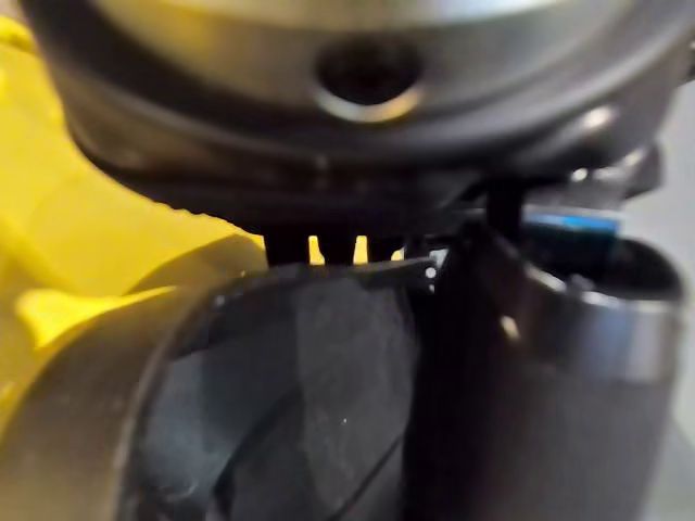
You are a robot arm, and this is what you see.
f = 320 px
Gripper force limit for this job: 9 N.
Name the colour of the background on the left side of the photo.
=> yellow
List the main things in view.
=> rounded dark part with a hole, curved panel, tube-like part, bright background material
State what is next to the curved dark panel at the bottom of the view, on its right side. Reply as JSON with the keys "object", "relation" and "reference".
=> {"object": "dark cylindrical part", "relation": "next to", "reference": "curved dark panel"}
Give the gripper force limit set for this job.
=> 9 N
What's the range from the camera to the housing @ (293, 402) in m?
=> 0.078 m
